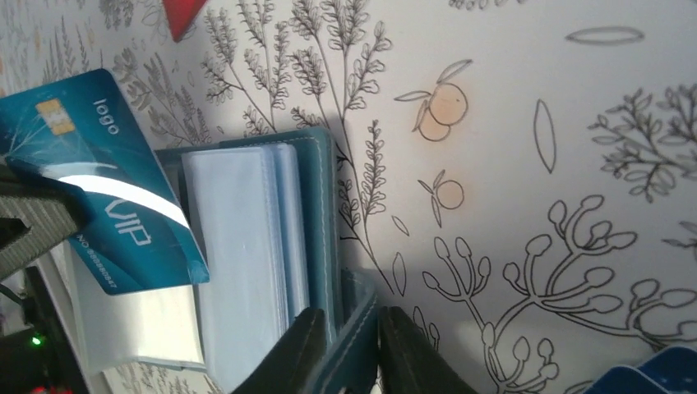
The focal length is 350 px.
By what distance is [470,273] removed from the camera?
0.082m

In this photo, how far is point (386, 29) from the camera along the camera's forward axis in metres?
0.087

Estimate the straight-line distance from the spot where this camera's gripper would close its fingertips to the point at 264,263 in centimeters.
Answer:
3.3

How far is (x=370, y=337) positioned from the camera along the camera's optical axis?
3.35 inches

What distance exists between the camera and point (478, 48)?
0.074 metres

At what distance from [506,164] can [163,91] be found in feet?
0.506

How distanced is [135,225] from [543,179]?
0.140 meters

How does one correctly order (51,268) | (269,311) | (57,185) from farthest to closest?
(51,268) > (57,185) > (269,311)

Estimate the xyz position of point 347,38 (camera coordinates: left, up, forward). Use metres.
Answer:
(0.001, 0.043, 0.095)

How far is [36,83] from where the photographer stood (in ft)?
0.994

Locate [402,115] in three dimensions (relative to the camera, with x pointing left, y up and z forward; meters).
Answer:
(-0.013, 0.021, 0.087)

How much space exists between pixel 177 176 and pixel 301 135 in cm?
6.7

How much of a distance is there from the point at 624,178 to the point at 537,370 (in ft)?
0.142

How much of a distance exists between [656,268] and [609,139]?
24 millimetres

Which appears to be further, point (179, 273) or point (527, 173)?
point (179, 273)

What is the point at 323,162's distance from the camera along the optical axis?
0.322ft

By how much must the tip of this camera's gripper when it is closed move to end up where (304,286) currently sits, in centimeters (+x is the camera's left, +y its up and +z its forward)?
(1.5, 0.9, 0.6)

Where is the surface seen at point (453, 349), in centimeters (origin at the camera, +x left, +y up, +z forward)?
(-2.5, -3.7, 8.7)

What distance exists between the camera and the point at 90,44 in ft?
0.698

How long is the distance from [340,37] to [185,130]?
0.092 meters

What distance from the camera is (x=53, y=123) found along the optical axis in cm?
12.0

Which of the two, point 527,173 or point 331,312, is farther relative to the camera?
point 331,312

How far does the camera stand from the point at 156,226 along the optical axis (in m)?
0.136

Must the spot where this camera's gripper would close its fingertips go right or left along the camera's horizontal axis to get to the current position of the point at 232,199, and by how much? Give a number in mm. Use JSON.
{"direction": "left", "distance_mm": 40}

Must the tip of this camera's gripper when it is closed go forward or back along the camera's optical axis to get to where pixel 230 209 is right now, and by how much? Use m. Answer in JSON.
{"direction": "forward", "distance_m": 0.020}

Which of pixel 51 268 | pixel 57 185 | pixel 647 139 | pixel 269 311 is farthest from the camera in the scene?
pixel 51 268

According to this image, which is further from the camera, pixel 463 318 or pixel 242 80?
pixel 242 80
